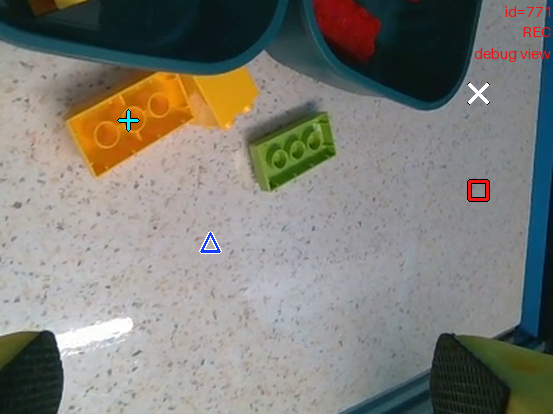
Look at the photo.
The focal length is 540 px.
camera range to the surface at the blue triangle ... 12.9 inches
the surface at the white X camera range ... 20.0 inches
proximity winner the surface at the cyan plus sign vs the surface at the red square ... The surface at the cyan plus sign
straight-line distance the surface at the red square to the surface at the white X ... 3.7 inches
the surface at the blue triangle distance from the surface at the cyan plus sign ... 3.9 inches
